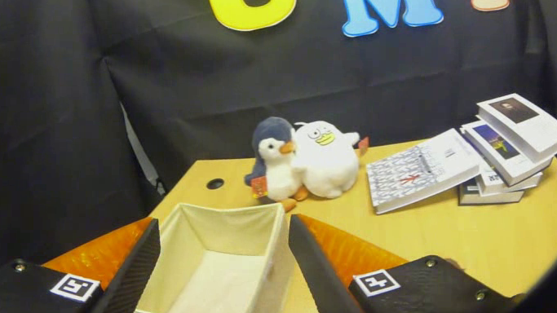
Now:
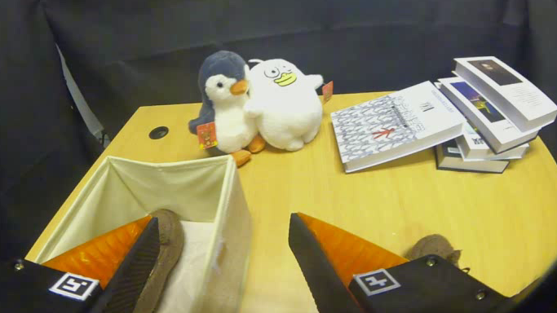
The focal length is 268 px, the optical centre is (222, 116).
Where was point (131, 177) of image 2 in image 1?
[199, 220]
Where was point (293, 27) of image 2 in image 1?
[333, 86]
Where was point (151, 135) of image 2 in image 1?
[208, 186]
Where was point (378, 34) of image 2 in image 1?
[410, 86]
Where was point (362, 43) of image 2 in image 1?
[396, 96]
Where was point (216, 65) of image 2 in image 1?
[267, 130]
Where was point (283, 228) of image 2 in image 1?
hidden
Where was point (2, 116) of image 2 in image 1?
[68, 161]
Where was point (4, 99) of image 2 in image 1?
[71, 146]
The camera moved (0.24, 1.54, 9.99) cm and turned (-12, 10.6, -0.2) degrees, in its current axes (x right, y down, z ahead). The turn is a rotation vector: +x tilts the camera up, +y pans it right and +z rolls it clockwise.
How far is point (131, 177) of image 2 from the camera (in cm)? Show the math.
Same point in image 1: (199, 220)
Lens distortion: too large to triangulate
Estimated depth: about 35.4 cm
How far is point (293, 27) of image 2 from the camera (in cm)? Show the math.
Same point in image 1: (333, 86)
Lens distortion: too large to triangulate
Estimated depth: about 73.0 cm
